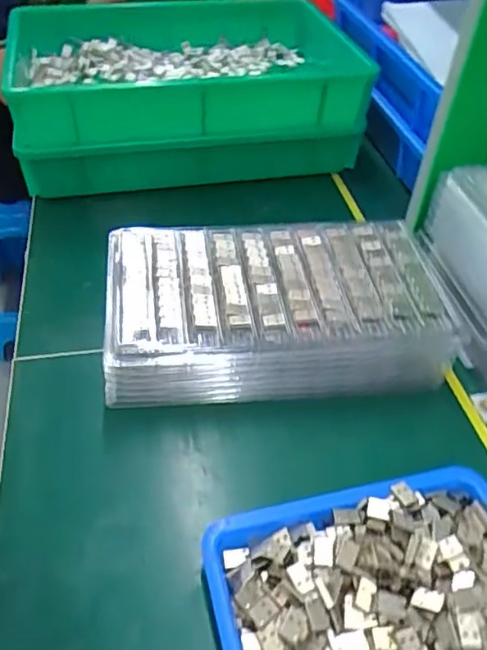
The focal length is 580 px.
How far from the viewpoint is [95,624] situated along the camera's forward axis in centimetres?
37.8

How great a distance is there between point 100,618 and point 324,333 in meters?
0.27

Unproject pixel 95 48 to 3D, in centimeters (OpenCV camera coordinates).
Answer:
(-21.7, -40.5, 83.6)

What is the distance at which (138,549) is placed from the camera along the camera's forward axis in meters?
0.42

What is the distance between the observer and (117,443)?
48.0 cm

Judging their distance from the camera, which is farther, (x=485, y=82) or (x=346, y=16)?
(x=346, y=16)

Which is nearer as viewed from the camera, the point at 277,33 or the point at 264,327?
the point at 264,327

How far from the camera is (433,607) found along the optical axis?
0.36 meters

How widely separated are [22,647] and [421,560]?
0.851 ft

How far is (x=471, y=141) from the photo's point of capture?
0.60 meters

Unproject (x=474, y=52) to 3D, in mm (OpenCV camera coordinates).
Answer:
(205, -241, 511)

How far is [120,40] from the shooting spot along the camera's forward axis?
0.86 metres

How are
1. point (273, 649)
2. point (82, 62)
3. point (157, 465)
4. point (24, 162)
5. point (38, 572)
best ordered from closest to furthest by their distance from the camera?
1. point (273, 649)
2. point (38, 572)
3. point (157, 465)
4. point (24, 162)
5. point (82, 62)

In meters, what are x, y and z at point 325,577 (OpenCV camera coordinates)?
(0.053, 0.163, 0.375)

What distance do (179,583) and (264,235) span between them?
0.32 metres

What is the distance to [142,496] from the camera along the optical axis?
44.1 cm

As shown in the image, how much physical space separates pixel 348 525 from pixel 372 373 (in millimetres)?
143

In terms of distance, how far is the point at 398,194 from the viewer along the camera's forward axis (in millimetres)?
789

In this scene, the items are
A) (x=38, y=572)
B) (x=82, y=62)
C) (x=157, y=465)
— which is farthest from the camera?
(x=82, y=62)

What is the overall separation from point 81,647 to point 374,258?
0.39m

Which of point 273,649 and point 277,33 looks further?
point 277,33

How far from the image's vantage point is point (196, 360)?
469 mm

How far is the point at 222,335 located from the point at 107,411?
0.394ft
